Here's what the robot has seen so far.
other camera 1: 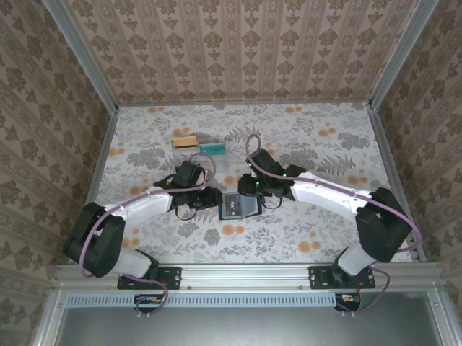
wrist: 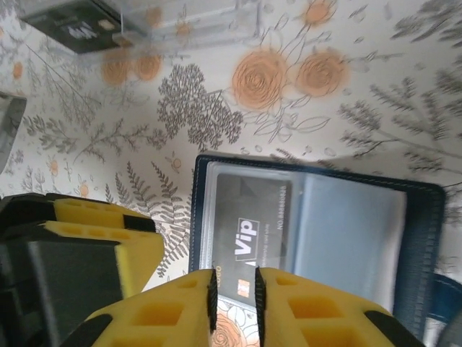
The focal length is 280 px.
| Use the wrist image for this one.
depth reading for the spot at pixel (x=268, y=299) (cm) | 6.9 |
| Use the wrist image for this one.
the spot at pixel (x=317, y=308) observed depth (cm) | 7.0 |
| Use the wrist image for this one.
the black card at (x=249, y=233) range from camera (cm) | 19.1 |
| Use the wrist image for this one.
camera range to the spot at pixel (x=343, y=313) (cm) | 6.1 |
